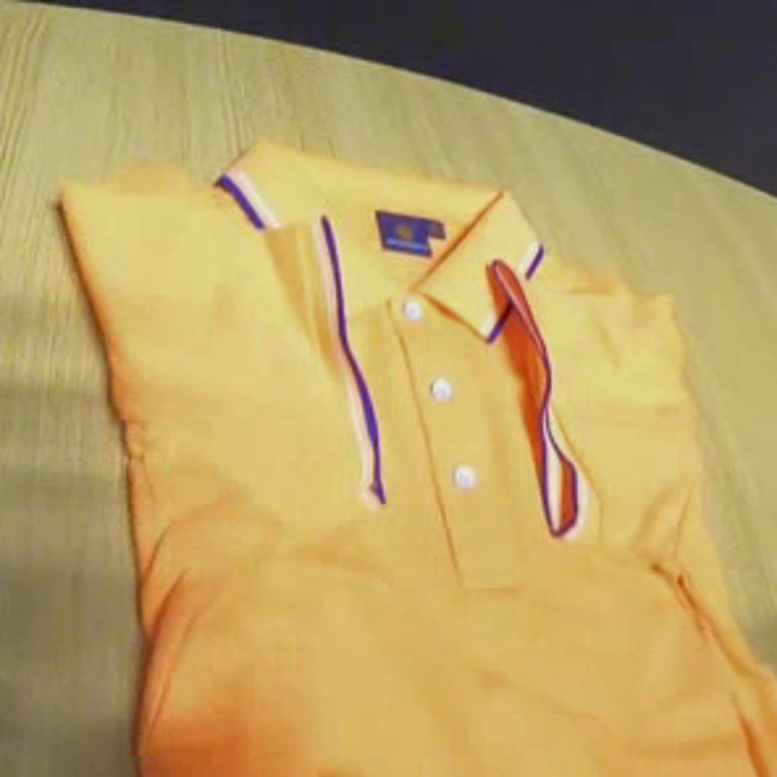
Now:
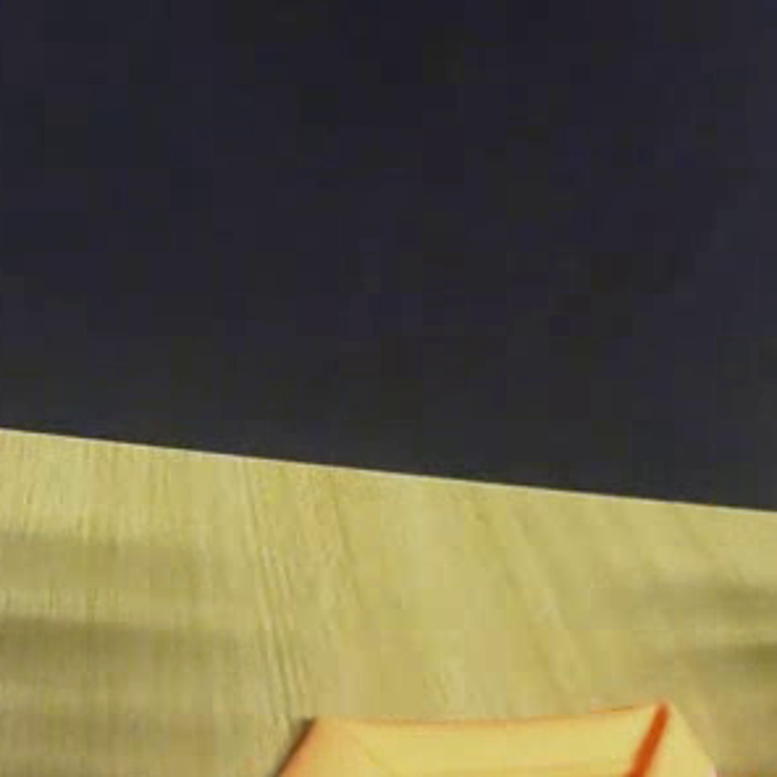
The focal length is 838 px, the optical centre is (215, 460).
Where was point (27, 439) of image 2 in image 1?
[77, 20]
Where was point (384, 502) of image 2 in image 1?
[315, 72]
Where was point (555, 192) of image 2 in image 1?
out of view
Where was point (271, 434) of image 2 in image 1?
[241, 22]
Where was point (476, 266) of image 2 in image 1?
out of view
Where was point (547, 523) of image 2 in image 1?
[433, 102]
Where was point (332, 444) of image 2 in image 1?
[282, 33]
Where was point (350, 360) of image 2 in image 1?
out of view
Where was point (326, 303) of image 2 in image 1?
out of view
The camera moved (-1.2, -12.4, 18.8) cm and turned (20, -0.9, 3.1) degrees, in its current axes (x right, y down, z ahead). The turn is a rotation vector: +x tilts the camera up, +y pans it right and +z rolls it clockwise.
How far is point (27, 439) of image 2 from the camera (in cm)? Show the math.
In image 1: (77, 20)
Lens distortion: too large to triangulate
Depth ≈ 34.6 cm
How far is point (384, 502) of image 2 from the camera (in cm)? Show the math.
In image 1: (315, 72)
Lens distortion: too large to triangulate
Depth ≈ 35.7 cm
